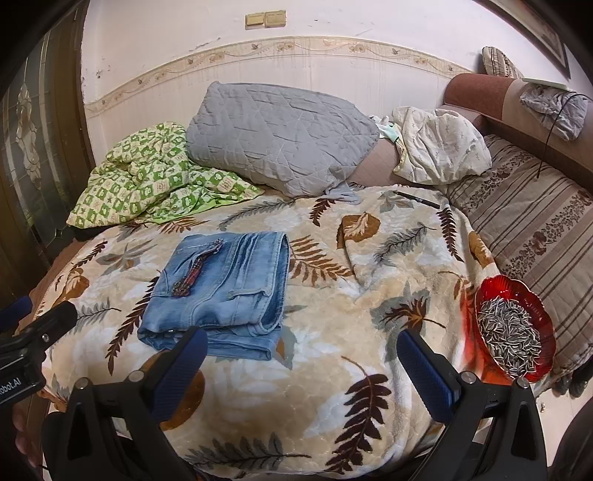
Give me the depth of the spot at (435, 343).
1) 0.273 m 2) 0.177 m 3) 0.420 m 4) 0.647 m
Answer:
1
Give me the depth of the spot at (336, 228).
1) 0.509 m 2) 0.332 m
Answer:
1
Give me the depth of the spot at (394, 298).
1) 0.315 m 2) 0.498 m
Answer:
1
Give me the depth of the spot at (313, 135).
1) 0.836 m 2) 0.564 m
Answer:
2
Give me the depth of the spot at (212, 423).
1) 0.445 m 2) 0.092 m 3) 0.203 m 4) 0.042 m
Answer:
3
